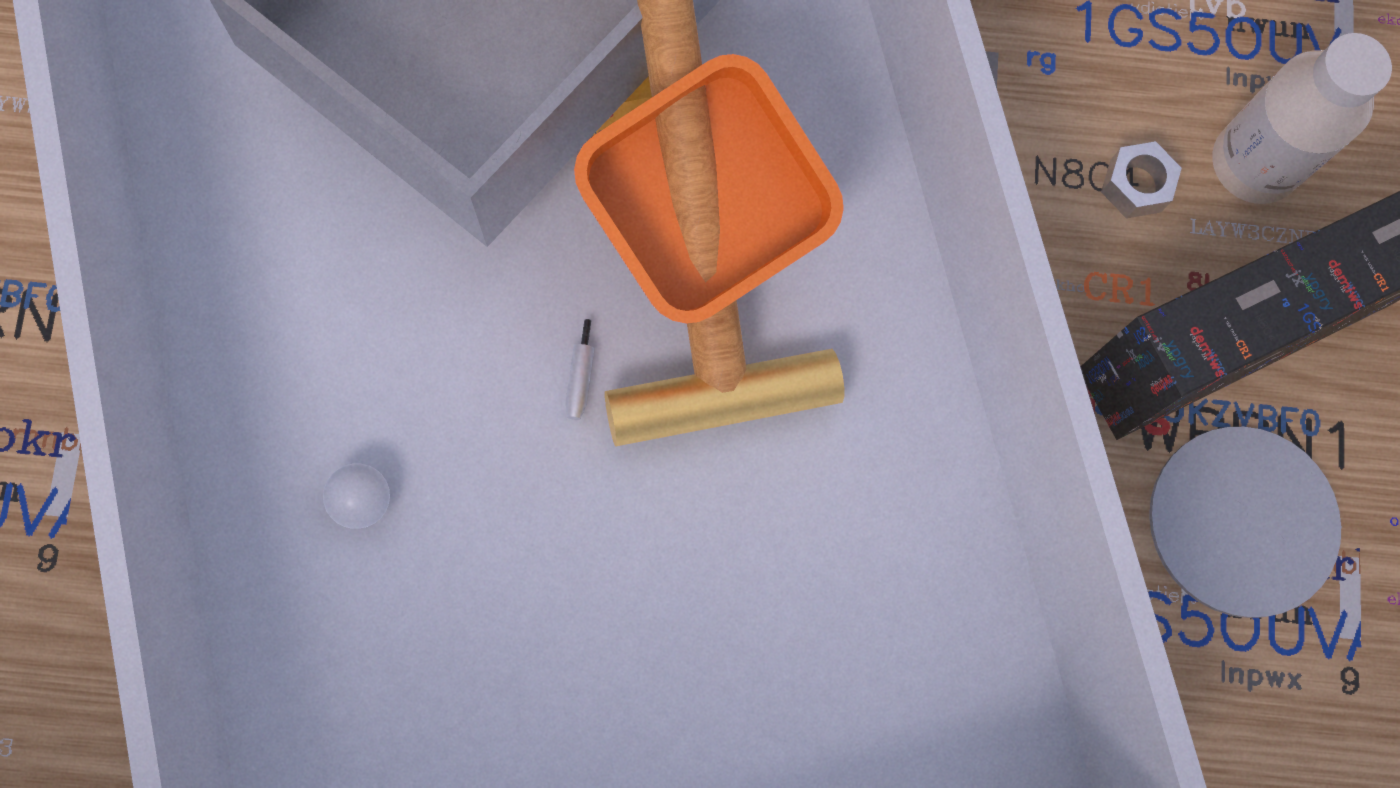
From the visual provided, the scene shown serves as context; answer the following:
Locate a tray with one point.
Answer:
(753, 184)

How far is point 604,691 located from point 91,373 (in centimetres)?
26.4

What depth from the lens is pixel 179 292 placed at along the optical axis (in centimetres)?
76.0

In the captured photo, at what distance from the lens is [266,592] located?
2.390 ft

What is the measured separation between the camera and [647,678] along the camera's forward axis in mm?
729

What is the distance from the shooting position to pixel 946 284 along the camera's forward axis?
78.2cm

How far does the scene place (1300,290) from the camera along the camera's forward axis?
27.37 inches

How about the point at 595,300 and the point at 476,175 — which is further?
the point at 595,300

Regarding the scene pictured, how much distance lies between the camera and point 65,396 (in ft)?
2.45

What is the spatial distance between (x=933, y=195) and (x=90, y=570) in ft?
1.44

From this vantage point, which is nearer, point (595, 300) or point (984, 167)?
point (984, 167)

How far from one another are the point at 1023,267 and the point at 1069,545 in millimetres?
123

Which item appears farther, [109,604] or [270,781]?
[270,781]

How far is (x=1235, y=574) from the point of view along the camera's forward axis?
0.75 metres

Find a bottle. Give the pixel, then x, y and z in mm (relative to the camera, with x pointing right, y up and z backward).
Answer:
[1301, 118], at (276, 126, -723)

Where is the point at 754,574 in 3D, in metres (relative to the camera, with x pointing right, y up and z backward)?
(0.026, -0.085, -0.743)

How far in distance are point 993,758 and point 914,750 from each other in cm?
3.7

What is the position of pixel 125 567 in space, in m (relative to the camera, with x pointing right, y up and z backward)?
(-0.223, -0.067, -0.613)

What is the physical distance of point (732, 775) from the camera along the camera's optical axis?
2.364 ft
